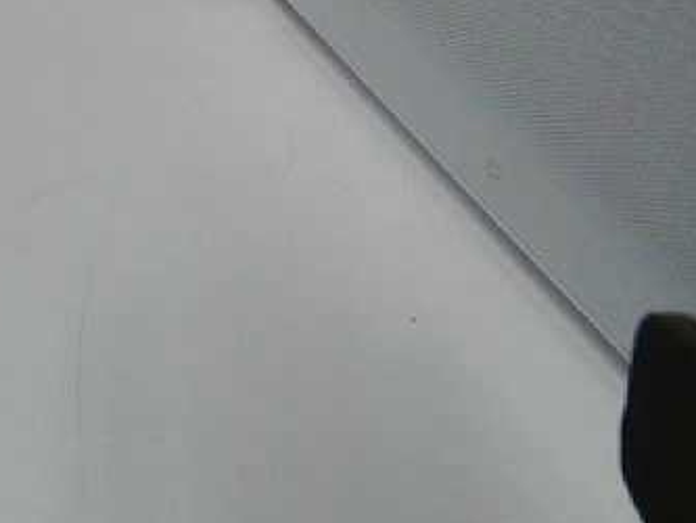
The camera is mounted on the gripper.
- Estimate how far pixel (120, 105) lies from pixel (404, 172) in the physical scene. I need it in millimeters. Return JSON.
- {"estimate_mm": 139}
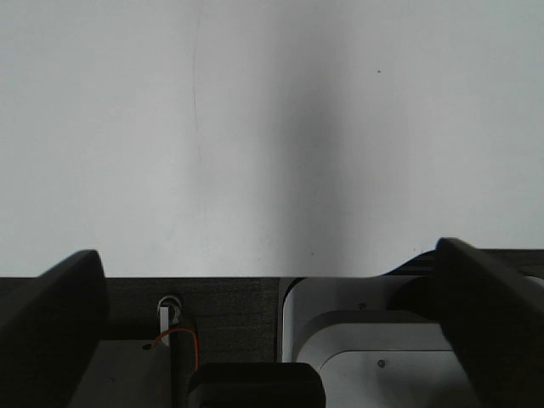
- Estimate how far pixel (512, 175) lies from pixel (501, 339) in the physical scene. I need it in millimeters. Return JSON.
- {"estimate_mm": 273}
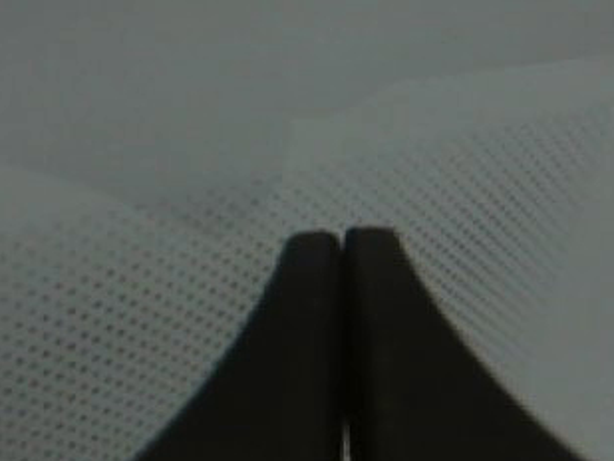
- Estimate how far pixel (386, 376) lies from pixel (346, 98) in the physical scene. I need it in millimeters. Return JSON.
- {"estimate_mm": 47}
